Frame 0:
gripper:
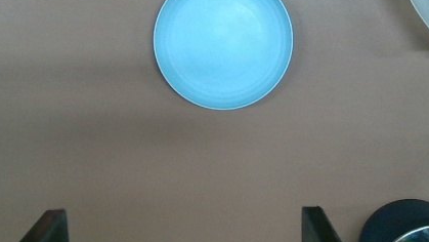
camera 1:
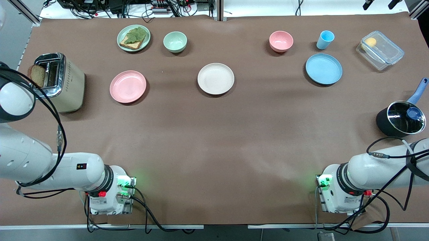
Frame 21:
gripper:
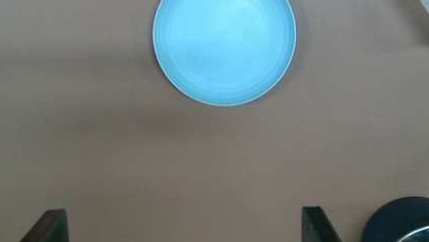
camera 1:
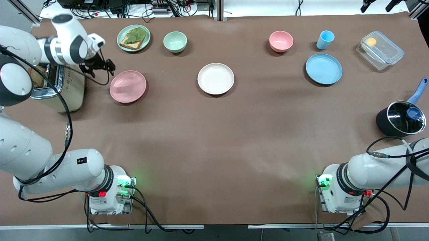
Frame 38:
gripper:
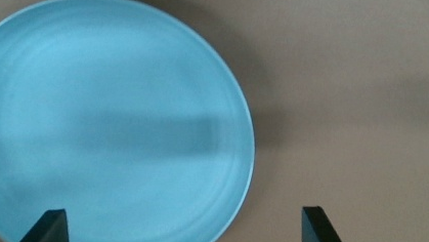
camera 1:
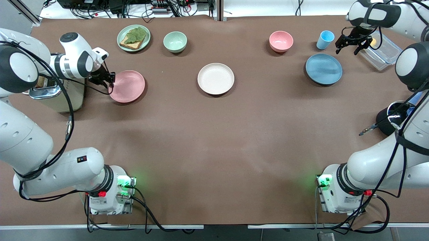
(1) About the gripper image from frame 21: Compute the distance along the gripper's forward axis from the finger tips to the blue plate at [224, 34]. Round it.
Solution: The blue plate at [224, 34] is 42 cm ahead.
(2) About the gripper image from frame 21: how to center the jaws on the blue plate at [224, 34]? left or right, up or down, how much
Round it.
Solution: 3 cm right and 6 cm up in the end effector's frame.
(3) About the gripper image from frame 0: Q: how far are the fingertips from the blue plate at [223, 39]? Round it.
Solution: That's about 44 cm.
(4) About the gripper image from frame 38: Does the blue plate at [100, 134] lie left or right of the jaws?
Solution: It's left for the blue plate at [100, 134].
